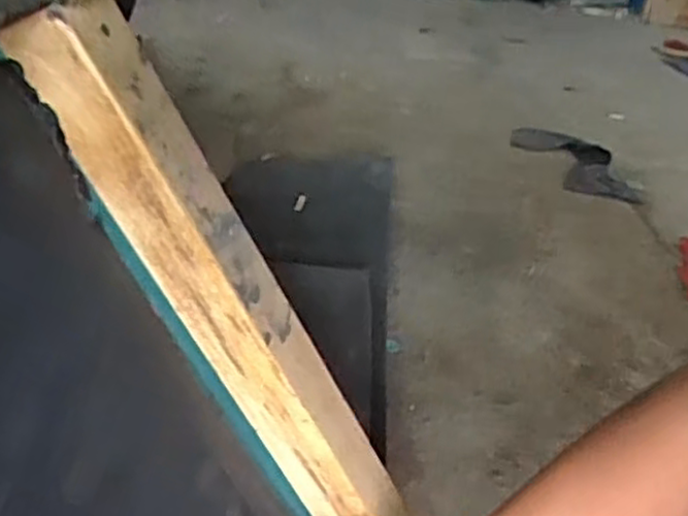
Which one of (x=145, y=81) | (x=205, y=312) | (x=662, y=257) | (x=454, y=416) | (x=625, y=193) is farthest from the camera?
(x=625, y=193)

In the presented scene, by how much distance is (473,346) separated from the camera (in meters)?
0.77

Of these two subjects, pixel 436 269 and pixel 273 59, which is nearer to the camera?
pixel 436 269

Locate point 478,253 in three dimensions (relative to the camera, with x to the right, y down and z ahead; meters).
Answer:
(0.163, -0.006, 0.917)

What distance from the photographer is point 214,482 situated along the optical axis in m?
0.37

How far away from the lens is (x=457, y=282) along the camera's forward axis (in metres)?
0.87

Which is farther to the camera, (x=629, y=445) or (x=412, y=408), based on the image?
(x=412, y=408)

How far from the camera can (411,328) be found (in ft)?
2.60

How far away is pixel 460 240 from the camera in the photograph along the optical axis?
93.6 centimetres

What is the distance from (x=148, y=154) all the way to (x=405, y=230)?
24.74 inches

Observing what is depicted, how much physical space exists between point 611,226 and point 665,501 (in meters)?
0.77

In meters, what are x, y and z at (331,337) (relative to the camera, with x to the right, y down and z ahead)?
(-0.011, 0.071, 0.677)

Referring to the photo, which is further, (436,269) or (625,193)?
(625,193)

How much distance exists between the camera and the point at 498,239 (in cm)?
95.9

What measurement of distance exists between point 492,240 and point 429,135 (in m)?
0.34

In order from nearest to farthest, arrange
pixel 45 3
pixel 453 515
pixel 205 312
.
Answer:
pixel 45 3 → pixel 205 312 → pixel 453 515

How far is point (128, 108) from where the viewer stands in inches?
12.50

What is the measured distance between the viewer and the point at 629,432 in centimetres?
33.5

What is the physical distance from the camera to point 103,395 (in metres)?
0.32

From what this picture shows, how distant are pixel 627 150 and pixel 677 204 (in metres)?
0.16

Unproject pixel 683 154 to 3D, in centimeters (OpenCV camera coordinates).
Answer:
(58.3, -17.8, 129.1)

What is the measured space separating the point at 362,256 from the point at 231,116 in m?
0.48
